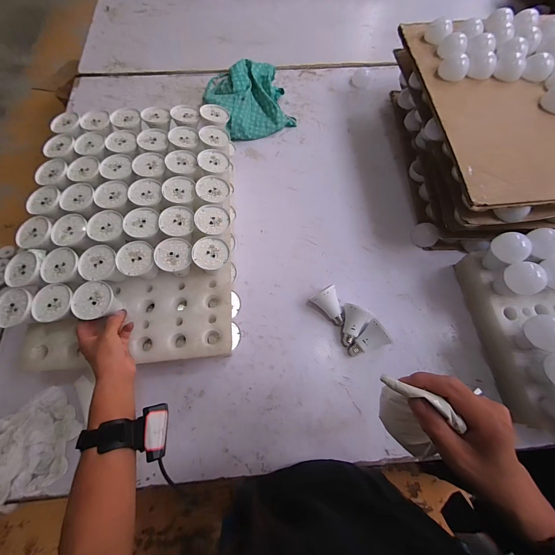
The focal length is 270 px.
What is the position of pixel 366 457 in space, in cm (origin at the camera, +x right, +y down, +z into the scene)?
(17.5, 35.4, 53.3)

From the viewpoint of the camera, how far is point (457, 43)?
2.174ft

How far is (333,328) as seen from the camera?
62.7 centimetres

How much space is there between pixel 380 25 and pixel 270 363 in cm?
139.0

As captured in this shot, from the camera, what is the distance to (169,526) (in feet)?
3.461

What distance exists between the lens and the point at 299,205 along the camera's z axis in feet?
2.488

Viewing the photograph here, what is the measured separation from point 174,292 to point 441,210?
25.11 inches

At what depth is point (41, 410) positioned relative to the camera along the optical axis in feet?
1.782

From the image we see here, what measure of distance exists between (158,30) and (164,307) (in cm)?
118.6

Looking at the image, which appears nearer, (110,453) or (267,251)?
(110,453)

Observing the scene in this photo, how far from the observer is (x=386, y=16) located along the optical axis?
111.4cm

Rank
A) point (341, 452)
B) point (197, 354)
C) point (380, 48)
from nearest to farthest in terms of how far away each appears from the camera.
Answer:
1. point (197, 354)
2. point (341, 452)
3. point (380, 48)

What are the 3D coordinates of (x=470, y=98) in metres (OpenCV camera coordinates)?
(0.457, -0.424, 0.640)

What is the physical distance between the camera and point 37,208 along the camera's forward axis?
512 mm

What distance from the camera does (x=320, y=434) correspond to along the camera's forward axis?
544 mm

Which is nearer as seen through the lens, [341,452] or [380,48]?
[341,452]

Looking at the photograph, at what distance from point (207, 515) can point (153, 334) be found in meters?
1.082

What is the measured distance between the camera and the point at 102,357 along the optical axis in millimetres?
394

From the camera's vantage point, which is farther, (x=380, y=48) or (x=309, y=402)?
(x=380, y=48)

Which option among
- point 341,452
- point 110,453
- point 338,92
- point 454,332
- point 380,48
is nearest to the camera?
point 110,453

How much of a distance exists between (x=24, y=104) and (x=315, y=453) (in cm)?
219.1

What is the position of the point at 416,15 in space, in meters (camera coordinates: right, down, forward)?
(0.575, -1.083, 1.115)

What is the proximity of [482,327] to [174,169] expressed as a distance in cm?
74.8
